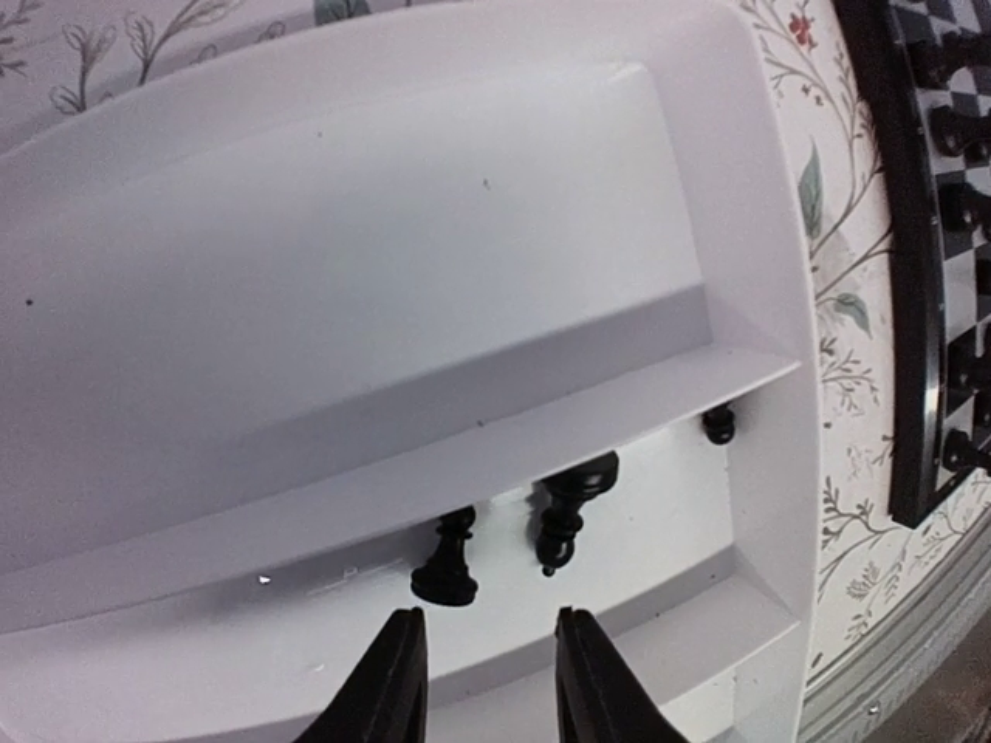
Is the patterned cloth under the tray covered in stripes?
No, it has a pattern of leaves, stems and flowers.
How much lateral travel brings the tool tip in line with the upright pawn located at (x=446, y=562)? Measure in millimetres. A rough figure will do.
left 11 millimeters
How far is the white tray located at (x=389, y=279) displaced sideways from the gripper fingers? Measure in millimetres. A rough figure will do.
left 22 millimeters
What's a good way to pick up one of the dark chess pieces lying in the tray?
Grip it gently around its narrow middle.
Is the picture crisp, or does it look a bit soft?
It looks a bit soft and grainy, without crisp fine detail.
